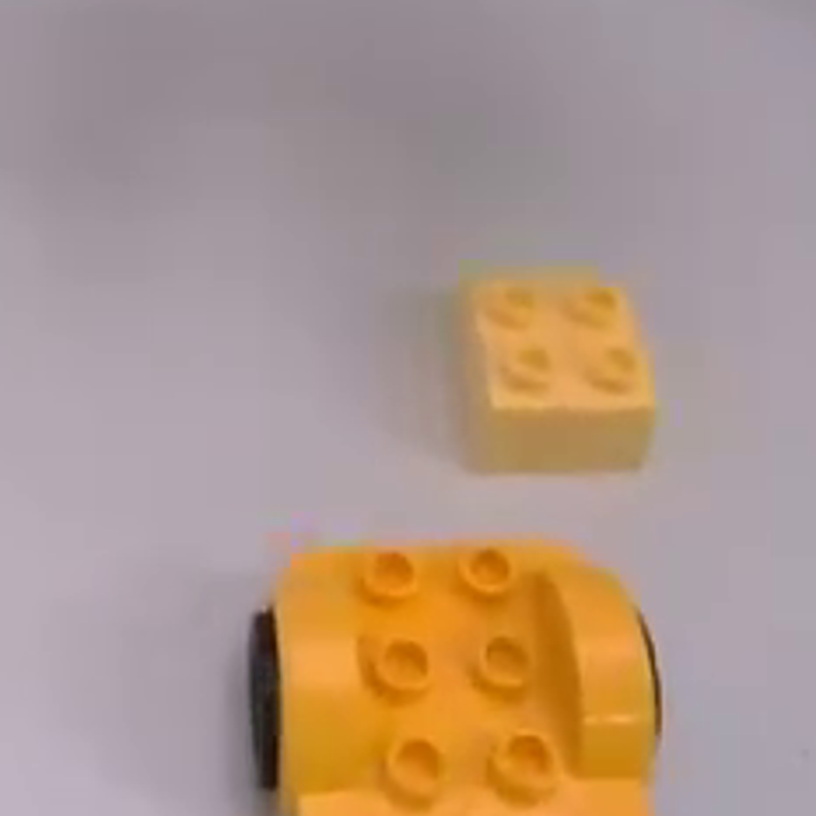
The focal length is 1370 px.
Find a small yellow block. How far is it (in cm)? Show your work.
Pixel: (555, 362)
Opposite edges: (556, 271), (556, 471)
Apparent size = 471 − 271 = 200 px
Actual size ≈ 4.1 cm
Depth = focal length × actual size / apparent size = 1370 × 4.1 / 200 = 28.1 cm
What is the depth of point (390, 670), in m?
0.208
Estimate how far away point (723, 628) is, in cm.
24.3
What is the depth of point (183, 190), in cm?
31.7
